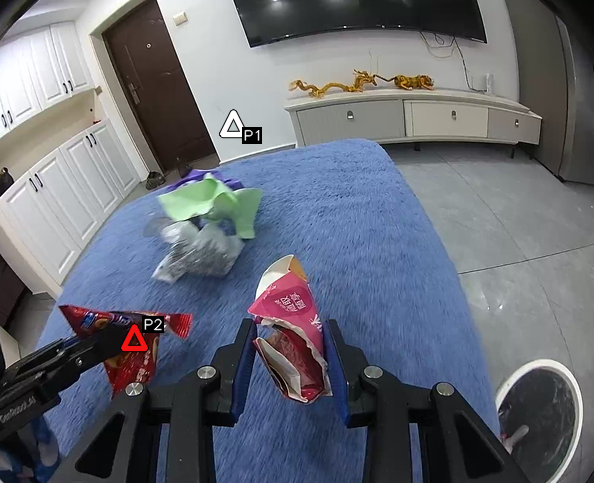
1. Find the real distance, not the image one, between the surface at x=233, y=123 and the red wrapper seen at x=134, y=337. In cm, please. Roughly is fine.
165
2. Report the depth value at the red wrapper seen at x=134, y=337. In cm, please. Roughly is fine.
13
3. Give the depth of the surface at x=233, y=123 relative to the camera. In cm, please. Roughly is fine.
149
